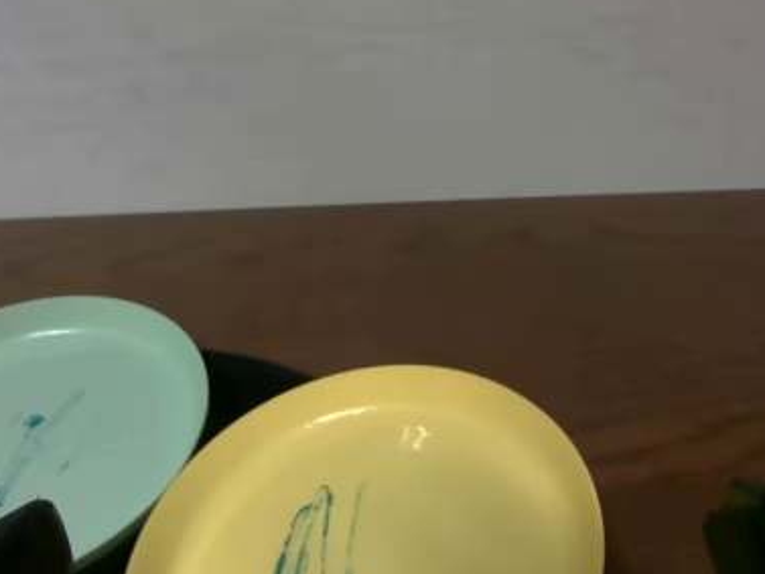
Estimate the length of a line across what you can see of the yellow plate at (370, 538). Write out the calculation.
Actual size: about 17.6 cm
Opposite edges: (151, 519), (599, 519)
Size in pixels = 599 - 151 = 448 px
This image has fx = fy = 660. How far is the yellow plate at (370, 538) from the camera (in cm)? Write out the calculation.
Depth = focal length * actual size / size in pixels = 660 * 17.6 / 448 = 25.9 cm
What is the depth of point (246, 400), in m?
0.34
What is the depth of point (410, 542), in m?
0.26
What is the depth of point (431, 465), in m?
0.28
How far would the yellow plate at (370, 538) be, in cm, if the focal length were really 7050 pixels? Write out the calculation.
Depth = focal length * actual size / size in pixels = 7050 * 17.6 / 448 = 277.0 cm
